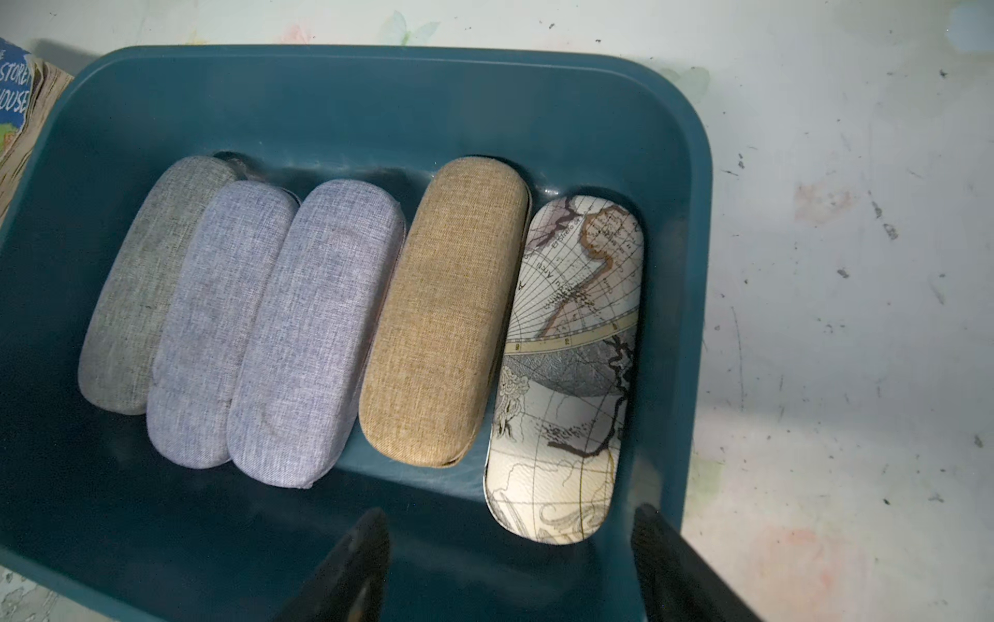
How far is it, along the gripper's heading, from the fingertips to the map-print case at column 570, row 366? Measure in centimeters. 7.4
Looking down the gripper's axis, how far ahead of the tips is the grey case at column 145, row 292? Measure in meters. 0.132
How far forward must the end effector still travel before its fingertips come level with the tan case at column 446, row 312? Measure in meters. 0.093
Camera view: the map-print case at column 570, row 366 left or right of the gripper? right
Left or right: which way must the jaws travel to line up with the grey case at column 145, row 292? left
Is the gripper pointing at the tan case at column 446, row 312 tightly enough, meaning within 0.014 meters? Nope.
